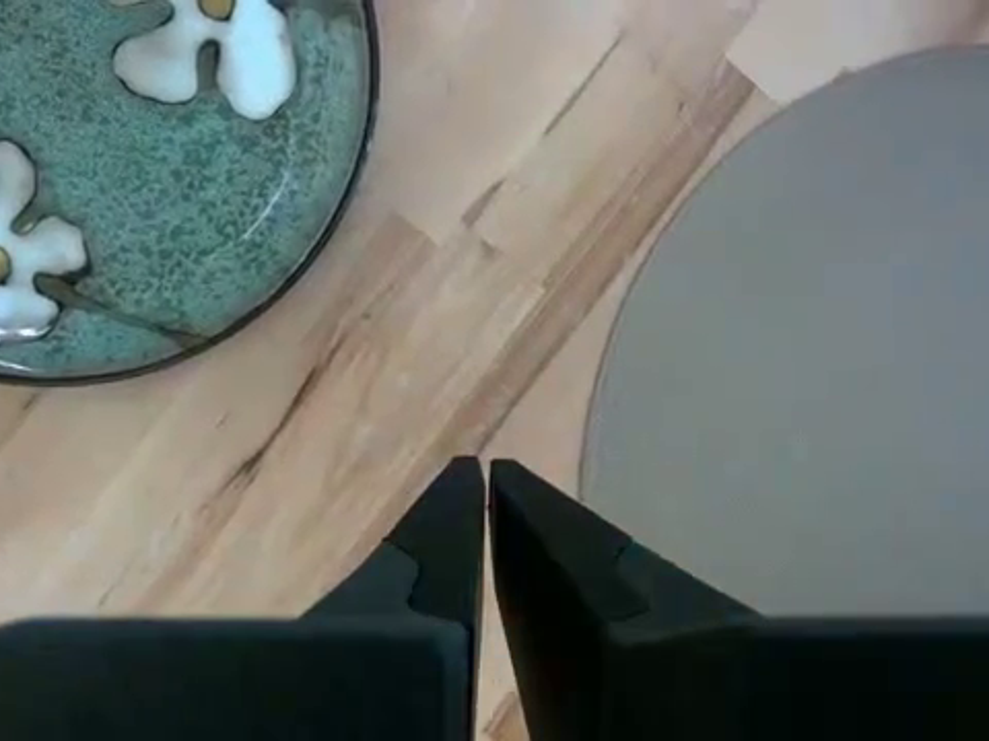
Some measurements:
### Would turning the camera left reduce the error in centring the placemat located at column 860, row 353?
no

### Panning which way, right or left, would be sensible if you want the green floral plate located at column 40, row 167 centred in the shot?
left

